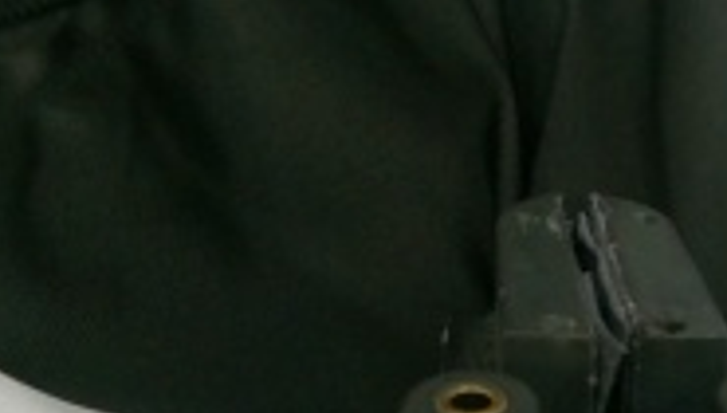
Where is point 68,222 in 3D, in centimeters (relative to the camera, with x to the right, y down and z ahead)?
(-5.6, 0.3, 17.6)

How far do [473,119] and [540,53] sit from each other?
0.03 m

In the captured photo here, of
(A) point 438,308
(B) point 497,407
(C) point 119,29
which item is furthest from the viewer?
(C) point 119,29

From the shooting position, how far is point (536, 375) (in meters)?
0.08

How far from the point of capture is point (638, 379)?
0.07 metres

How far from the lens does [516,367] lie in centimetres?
7.8

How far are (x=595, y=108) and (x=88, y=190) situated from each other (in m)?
0.11

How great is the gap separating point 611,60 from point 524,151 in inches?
1.49

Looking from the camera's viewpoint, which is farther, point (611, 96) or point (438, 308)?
point (611, 96)

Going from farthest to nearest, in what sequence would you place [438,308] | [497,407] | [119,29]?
[119,29], [438,308], [497,407]

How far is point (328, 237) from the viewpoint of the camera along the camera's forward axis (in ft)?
0.55

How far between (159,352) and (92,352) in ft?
0.04

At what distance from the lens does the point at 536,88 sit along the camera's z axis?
18.8 centimetres

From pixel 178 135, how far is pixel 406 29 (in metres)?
0.05

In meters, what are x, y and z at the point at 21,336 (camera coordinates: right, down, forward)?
(-0.060, 0.023, 0.165)

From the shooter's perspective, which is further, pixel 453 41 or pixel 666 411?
pixel 453 41

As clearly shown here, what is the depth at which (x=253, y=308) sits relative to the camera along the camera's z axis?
16.6 cm

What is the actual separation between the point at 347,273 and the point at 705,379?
0.319ft

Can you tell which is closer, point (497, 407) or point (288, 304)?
point (497, 407)

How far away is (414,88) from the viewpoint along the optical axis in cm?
17.5

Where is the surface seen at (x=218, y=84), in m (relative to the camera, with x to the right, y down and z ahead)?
(-0.028, -0.024, 0.176)

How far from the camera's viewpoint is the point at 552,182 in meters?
0.18

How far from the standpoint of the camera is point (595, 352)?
78mm
